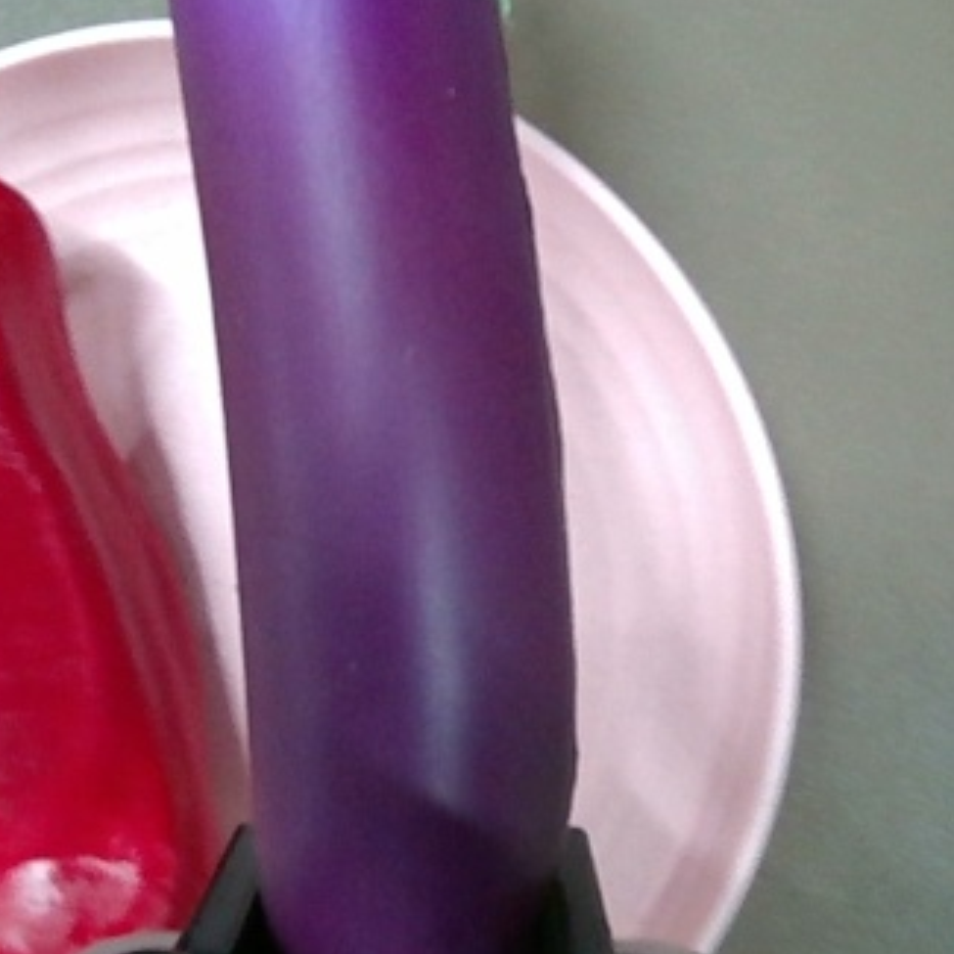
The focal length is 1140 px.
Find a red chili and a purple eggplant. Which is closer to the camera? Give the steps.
Red chili: at (57, 609), depth ≈ 17.2 cm
Purple eggplant: at (386, 359), depth ≈ 11.3 cm
Compare the depths: 11.3 < 17.2
Answer: purple eggplant
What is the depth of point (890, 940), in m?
0.206
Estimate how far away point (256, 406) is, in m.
0.118
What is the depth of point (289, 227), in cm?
11.1
